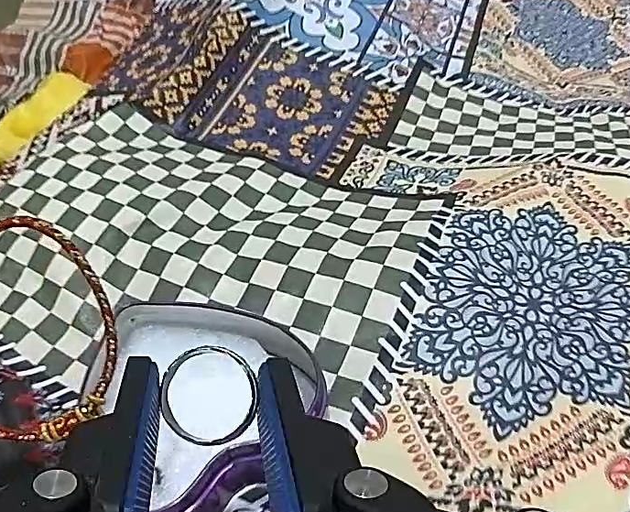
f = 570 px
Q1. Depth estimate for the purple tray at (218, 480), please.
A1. 19.2 centimetres

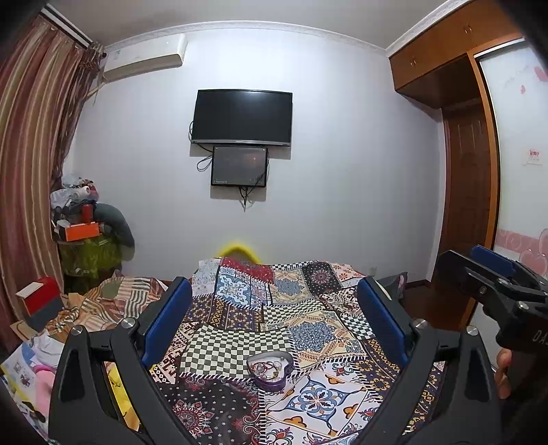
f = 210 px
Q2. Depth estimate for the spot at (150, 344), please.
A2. 6.5 centimetres

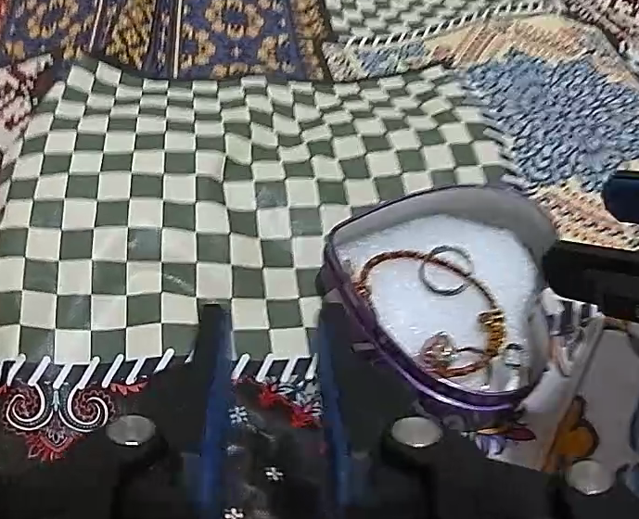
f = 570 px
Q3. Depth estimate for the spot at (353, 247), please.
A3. 23.5 centimetres

